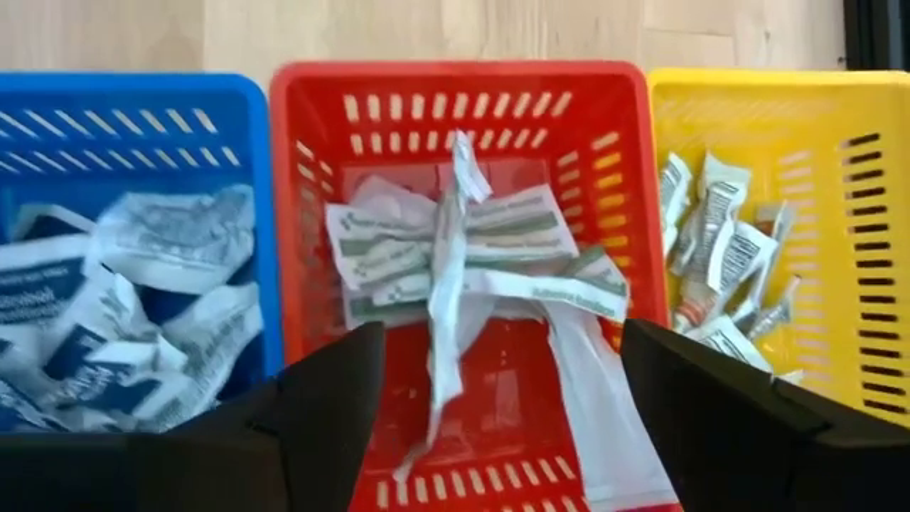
Left/right offset of the yellow bin at (806, 127) with respect to the end effector in cm? Tell me briefly.
Answer:
13.3 cm right, roughly.
Do you know how far the fingertips are from the blue bin at (108, 135) in cm? Tell me briefly.
Answer:
My estimate: 13.2 cm.
The yellow bin at (806, 127): how far above or below the gripper axis, as the wrist camera sees it in cm? Tell me briefly.
Answer:
Approximately 4.1 cm up.
depth from camera for the yellow bin at (806, 127)
Report lengths in cm. Tell me briefly.
Answer:
It's about 18.7 cm away.
